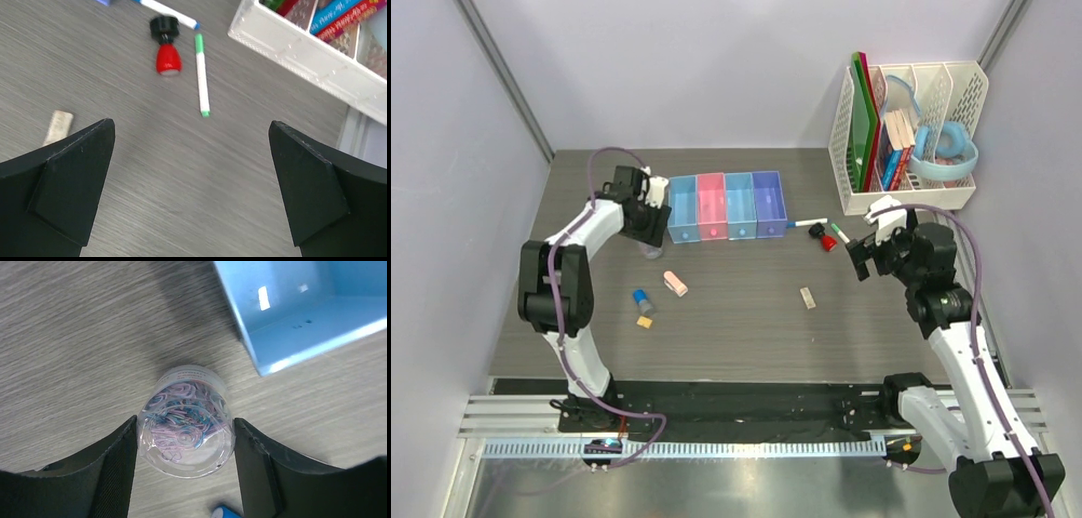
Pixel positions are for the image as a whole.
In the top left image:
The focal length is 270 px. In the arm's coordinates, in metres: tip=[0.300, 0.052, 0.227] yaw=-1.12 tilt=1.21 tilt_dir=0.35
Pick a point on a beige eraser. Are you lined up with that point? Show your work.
Beige eraser: pixel (60, 126)
Going straight down, the gripper lands at: (147, 157)
Gap right in the picture ≈ -0.105 m
Gap up in the picture ≈ 0.030 m
Picture right, in the arm's axes = (cos(yaw), sin(yaw)) = (cos(-1.12), sin(-1.12)) = (0.436, -0.900)
Picture up, in the arm's axes = (-sin(yaw), cos(yaw)) = (0.900, 0.436)
Move = gap right · picture right + gap up · picture up = -0.105 · (0.436, -0.900) + 0.030 · (0.900, 0.436) = (-0.019, 0.108) m
New position = tip + move = (0.300, 0.052) + (-0.019, 0.108) = (0.281, 0.160) m
Distance to move = √((-0.019)² + 0.108²) = 0.110 m
Lined up (within 0.02 m)? 0.110 ≥ 0.02, so no
